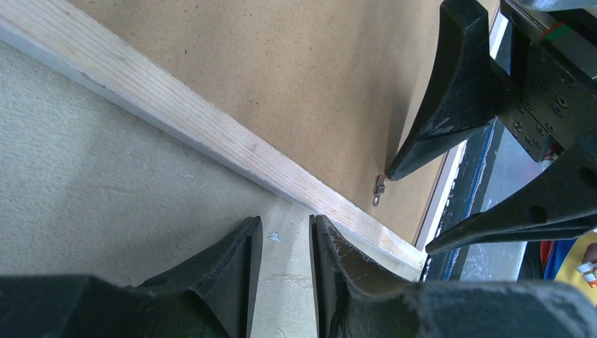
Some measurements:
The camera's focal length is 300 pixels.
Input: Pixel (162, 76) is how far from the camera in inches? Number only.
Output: 3.8
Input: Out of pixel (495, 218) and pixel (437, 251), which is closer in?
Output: pixel (495, 218)
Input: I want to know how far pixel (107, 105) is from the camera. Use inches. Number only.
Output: 4.0
